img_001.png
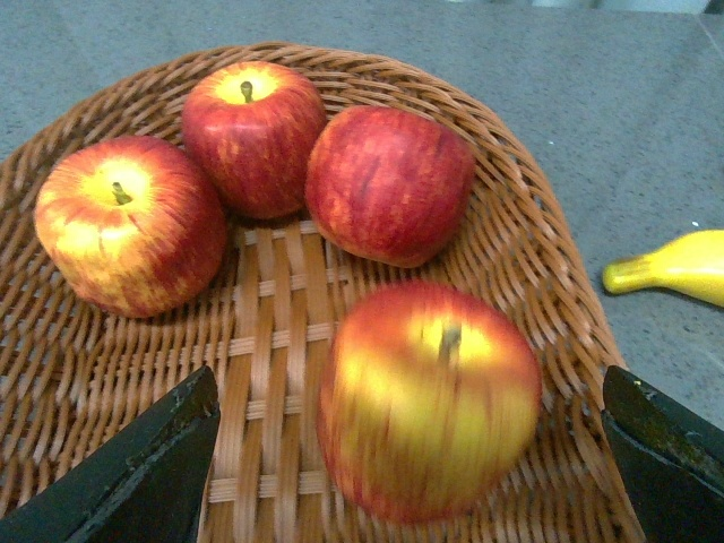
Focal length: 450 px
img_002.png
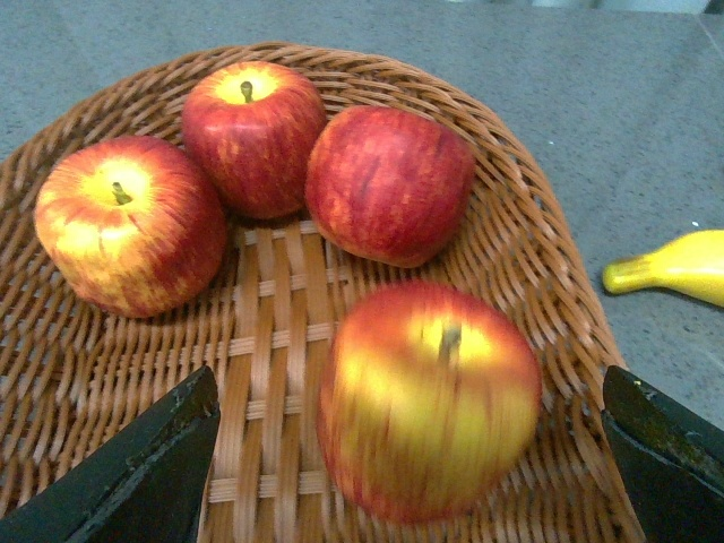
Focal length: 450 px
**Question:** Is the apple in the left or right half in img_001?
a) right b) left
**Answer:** b) left

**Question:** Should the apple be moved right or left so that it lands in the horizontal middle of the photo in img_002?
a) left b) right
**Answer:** b) right

